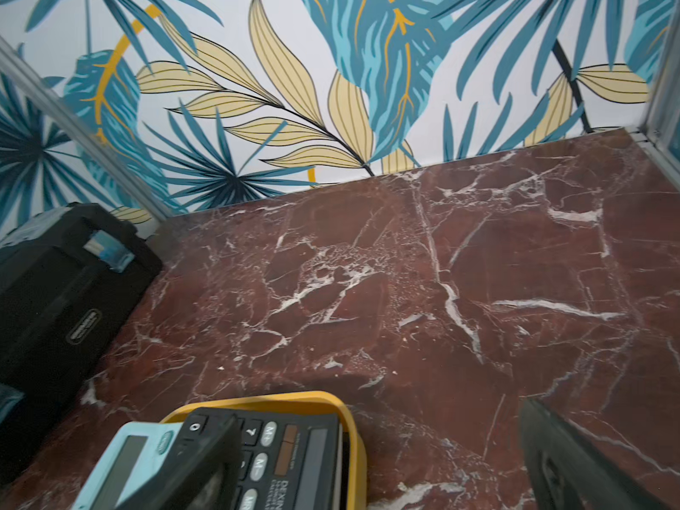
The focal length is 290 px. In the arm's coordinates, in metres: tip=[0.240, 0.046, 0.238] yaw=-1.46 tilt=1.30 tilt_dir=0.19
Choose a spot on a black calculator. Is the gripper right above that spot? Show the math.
Black calculator: pixel (261, 463)
Spot straight below the gripper: below the picture
Offset right in the picture ≈ -0.138 m
Offset up in the picture ≈ 0.024 m
Picture right, in the arm's axes = (cos(yaw), sin(yaw)) = (cos(-1.46), sin(-1.46)) = (0.111, -0.994)
Picture up, in the arm's axes = (-sin(yaw), cos(yaw)) = (0.994, 0.111)
Move = offset right × picture right + offset up × picture up = -0.138 × (0.111, -0.994) + 0.024 × (0.994, 0.111) = (0.009, 0.140) m
Goal = tip + move = (0.240, 0.046) + (0.009, 0.140) = (0.249, 0.186) m
Distance to move = √(0.009² + 0.140²) = 0.140 m
Lined up (within 0.02 m)? 0.140 ≥ 0.02, so no
